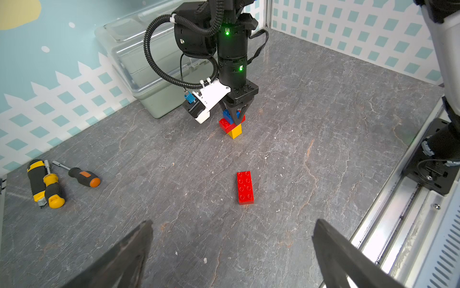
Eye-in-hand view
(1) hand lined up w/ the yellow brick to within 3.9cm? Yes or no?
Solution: No
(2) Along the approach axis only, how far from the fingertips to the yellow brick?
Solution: ~33.1cm
